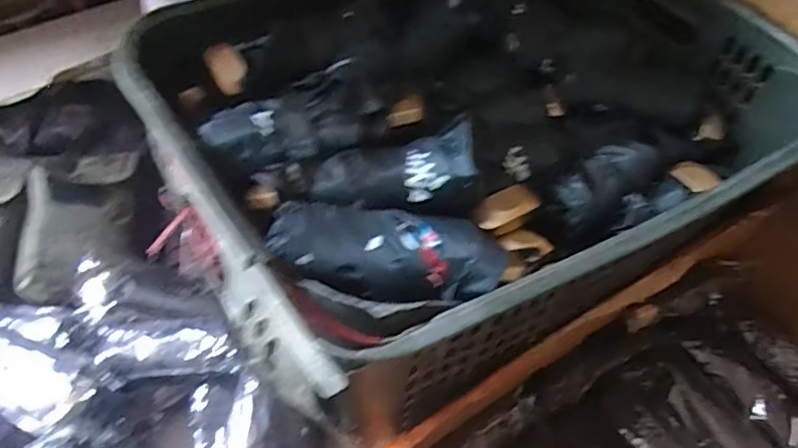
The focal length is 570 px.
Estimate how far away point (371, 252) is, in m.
0.370
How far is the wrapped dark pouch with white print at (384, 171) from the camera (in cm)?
40.0
